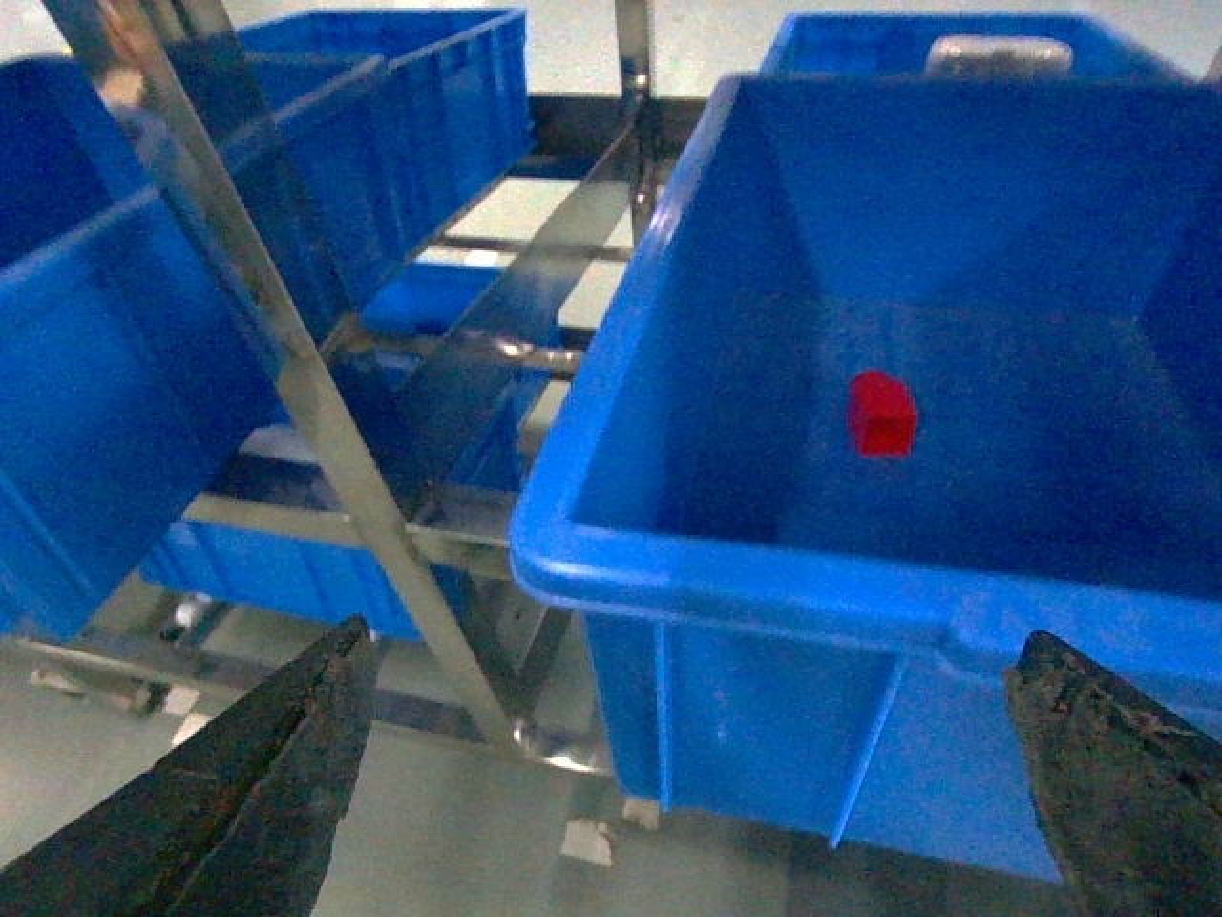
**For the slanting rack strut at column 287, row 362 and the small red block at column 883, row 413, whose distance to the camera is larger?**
The small red block.

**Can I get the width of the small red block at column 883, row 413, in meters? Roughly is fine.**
0.04 m.

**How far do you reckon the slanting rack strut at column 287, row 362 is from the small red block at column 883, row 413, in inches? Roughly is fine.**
13 in.

